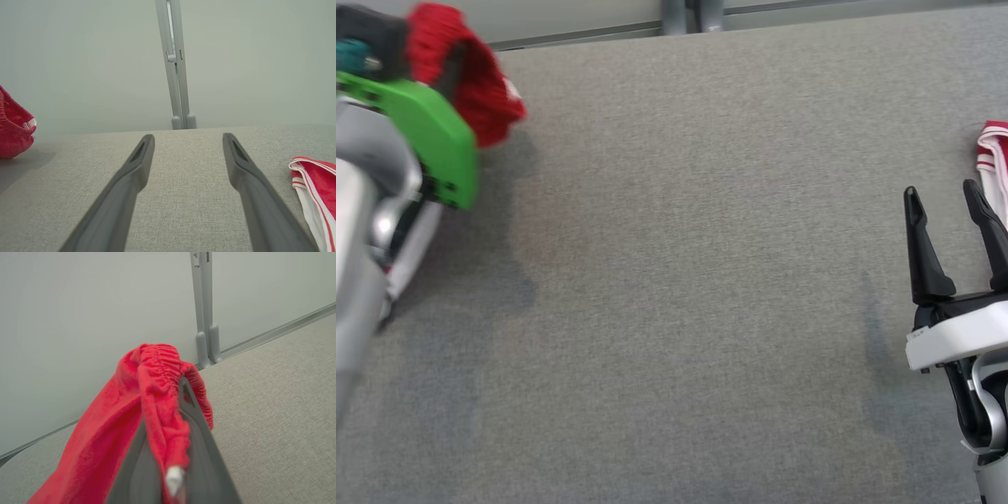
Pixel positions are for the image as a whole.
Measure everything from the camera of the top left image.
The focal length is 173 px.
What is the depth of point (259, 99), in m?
0.671
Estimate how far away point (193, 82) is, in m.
0.658
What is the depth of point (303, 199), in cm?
20.7
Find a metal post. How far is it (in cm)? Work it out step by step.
Location: (181, 69)
Edges: (165, 65), (185, 62)
Apparent size = √((185 − 165)² + (65 − 62)²) = 20 px
Real size ≈ 7.4 cm
Depth = focal length × real size ÷ apparent size = 173 × 7.4 ÷ 20 = 64.0 cm
